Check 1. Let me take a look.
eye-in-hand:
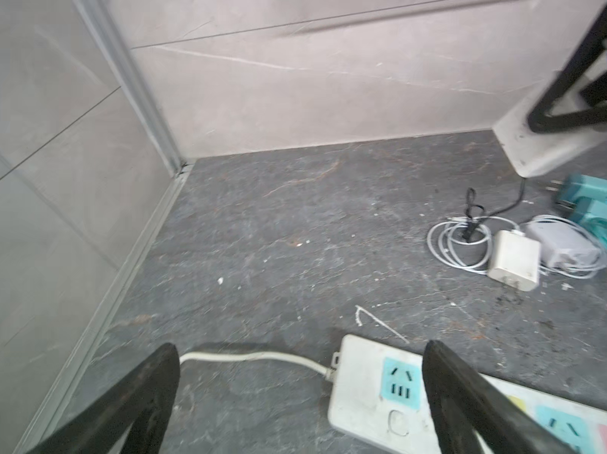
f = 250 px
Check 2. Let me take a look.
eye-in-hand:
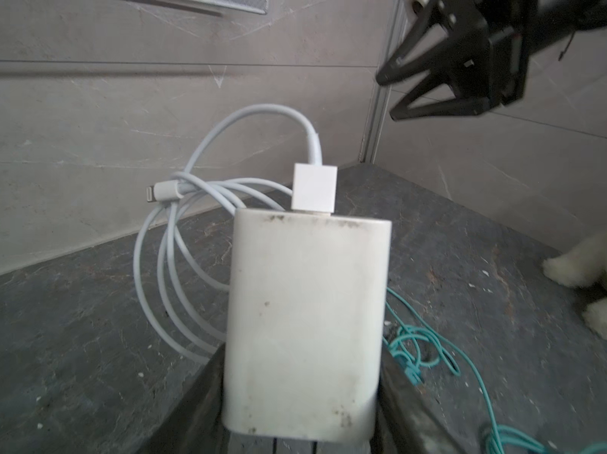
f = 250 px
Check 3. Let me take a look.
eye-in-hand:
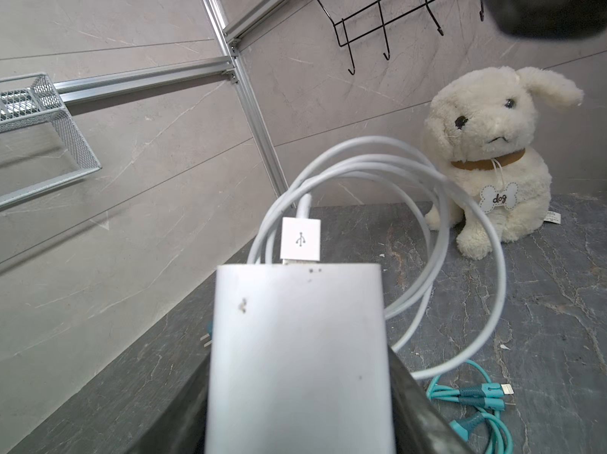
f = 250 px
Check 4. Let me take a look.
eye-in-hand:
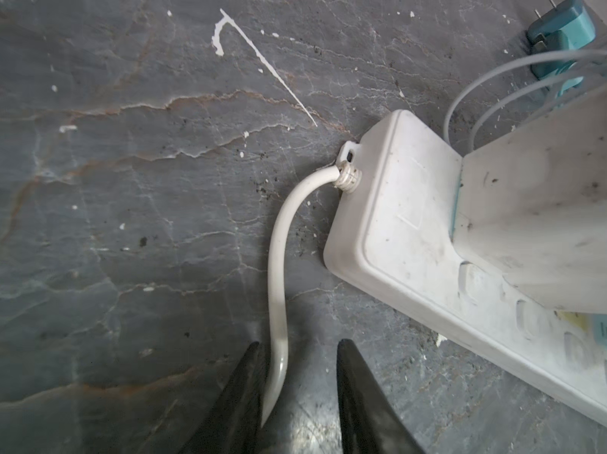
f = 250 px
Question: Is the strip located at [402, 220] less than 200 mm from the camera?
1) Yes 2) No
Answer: 1

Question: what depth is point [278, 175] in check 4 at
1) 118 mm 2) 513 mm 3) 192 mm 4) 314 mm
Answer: 1

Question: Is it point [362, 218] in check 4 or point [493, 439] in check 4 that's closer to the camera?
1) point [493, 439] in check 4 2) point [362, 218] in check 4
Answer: 2

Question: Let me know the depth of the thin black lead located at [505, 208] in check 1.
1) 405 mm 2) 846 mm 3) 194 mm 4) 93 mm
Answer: 1

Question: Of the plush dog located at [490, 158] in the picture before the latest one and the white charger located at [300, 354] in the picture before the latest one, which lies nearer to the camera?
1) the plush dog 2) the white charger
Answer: 2

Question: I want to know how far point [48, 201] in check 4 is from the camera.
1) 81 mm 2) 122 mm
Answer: 1

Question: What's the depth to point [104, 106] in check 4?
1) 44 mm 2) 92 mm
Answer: 2

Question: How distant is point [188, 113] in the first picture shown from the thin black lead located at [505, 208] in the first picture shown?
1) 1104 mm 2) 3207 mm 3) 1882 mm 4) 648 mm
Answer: 4

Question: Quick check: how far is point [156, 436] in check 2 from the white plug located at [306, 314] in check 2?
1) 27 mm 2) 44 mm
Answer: 2

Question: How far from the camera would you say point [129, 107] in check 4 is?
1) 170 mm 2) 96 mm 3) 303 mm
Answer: 2

